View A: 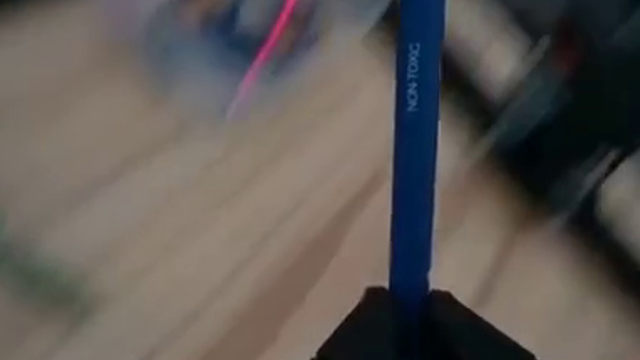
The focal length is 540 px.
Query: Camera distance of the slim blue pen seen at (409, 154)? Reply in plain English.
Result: Looking through the camera, the slim blue pen seen at (409, 154) is about 94 mm away.
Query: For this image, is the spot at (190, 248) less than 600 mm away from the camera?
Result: yes
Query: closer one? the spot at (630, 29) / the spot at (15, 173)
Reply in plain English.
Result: From the camera's viewpoint, the closer of the spot at (630, 29) and the spot at (15, 173) is the spot at (15, 173).
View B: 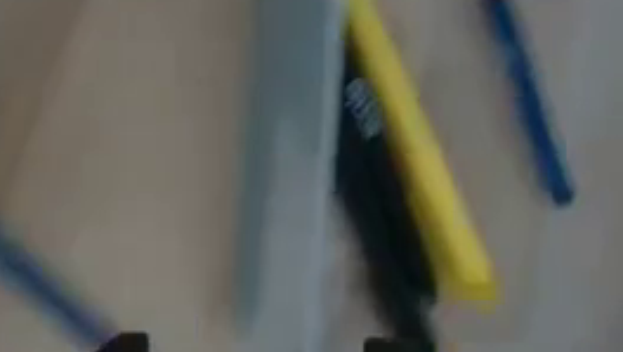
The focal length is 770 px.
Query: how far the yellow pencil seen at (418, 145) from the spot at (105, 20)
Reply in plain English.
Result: A string stretched from the yellow pencil seen at (418, 145) to the spot at (105, 20) would measure 107 mm.
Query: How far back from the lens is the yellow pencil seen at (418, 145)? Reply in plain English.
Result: As far as I can tell, the yellow pencil seen at (418, 145) is 258 mm from the camera.
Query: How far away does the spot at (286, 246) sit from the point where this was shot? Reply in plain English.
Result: The spot at (286, 246) has a depth from the camera of 259 mm.
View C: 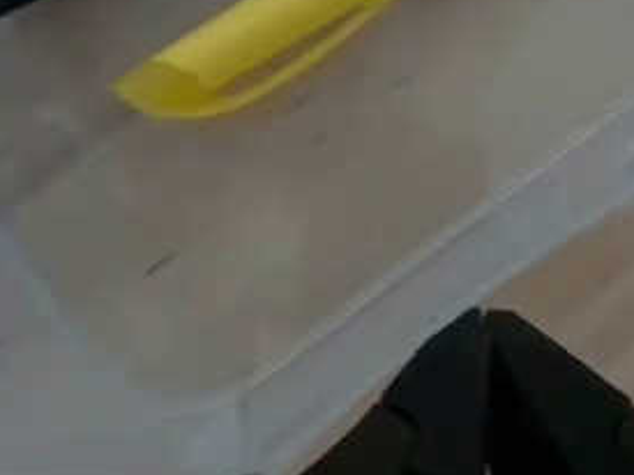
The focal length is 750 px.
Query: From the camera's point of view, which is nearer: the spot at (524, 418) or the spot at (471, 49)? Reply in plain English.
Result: Between the spot at (471, 49) and the spot at (524, 418), the nearer to the camera turns out to be the spot at (524, 418).
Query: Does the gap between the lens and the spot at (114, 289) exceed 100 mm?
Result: yes
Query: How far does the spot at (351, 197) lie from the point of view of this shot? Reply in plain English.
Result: The distance between the lens and the spot at (351, 197) is 154 mm.
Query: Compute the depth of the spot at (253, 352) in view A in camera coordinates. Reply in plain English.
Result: The picture puts the spot at (253, 352) in view A at a depth of 341 mm.
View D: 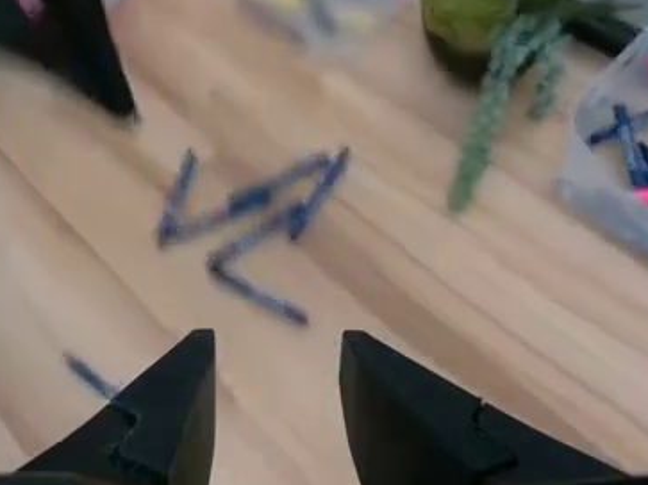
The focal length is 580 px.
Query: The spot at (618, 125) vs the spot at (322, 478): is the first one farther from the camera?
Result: yes
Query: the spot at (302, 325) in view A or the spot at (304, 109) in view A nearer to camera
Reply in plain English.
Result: Of the two, the spot at (302, 325) in view A and the spot at (304, 109) in view A, the one nearest the camera is the spot at (302, 325) in view A.
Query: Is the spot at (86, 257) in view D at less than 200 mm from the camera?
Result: no
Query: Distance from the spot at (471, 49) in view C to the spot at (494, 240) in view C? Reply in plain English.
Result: The 3D distance between the spot at (494, 240) in view C and the spot at (471, 49) in view C comes to 40 mm.
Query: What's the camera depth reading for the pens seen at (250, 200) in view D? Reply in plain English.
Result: The distance between the lens and the pens seen at (250, 200) in view D is 458 mm.
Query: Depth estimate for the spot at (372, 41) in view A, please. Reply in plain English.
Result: Looking through the camera, the spot at (372, 41) in view A is about 534 mm away.
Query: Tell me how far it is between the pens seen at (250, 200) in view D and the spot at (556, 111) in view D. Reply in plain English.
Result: Measured in 3D, the distance from the pens seen at (250, 200) in view D to the spot at (556, 111) in view D is 241 mm.
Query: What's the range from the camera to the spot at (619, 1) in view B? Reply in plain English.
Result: The spot at (619, 1) in view B appears at a camera distance of 303 mm.
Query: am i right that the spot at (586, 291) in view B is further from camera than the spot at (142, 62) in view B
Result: yes
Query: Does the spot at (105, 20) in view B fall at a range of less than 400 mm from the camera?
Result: yes
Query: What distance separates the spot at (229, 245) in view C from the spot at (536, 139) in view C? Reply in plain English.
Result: Taking depth into account, the spot at (229, 245) in view C and the spot at (536, 139) in view C are 67 mm apart.
